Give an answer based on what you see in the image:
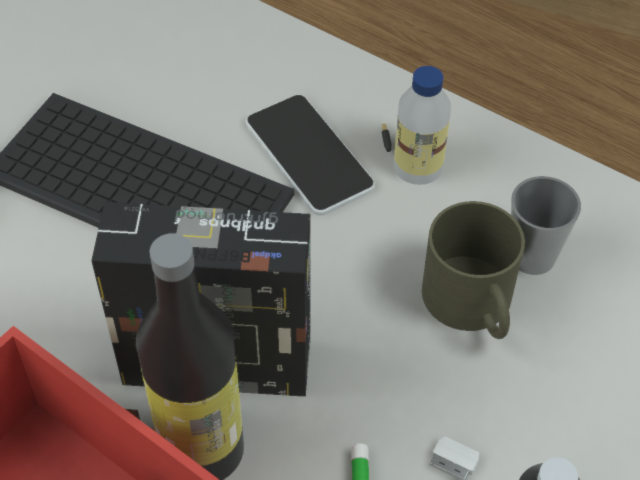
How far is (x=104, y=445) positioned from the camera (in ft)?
3.474

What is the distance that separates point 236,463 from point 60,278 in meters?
0.276

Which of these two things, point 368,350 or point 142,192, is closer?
point 368,350

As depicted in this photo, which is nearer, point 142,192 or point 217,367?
point 217,367

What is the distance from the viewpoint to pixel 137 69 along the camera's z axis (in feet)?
4.504

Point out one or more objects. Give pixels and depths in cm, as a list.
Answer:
- keyboard (122, 167): 126.3 cm

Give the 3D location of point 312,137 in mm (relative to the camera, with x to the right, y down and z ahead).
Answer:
(-8, -111, 1302)

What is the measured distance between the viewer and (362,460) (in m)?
1.066

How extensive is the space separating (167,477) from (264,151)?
1.394 feet

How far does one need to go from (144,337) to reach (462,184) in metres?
0.474

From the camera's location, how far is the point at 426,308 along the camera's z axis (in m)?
1.180

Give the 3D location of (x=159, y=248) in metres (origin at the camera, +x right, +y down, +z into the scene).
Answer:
(-0.113, 0.006, 0.849)

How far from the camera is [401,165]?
1262 millimetres

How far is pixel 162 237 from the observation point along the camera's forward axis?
85.4 centimetres

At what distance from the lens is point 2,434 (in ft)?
3.566

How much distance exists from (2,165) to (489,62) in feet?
4.403

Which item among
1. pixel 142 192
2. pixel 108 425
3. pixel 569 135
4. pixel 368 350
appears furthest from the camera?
pixel 569 135

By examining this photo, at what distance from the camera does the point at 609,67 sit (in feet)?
7.834
